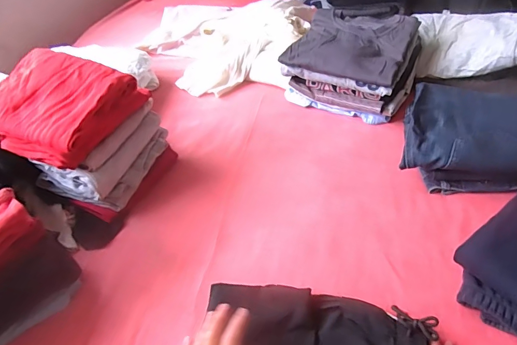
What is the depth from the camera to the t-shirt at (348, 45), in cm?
89.1
